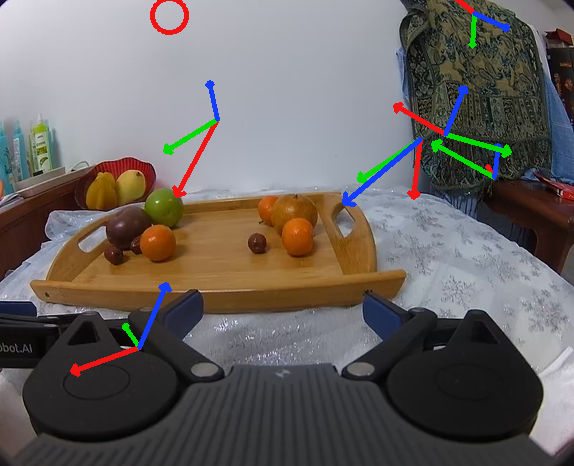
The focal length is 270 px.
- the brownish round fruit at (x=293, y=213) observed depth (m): 0.285
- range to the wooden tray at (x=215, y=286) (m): 0.191
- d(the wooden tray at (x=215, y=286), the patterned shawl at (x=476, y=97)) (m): 0.781
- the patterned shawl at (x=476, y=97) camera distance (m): 0.524
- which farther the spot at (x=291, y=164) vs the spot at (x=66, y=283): spot at (x=291, y=164)
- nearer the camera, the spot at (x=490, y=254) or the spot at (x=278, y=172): spot at (x=490, y=254)
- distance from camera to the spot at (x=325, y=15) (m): 0.547
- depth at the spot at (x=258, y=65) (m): 0.602
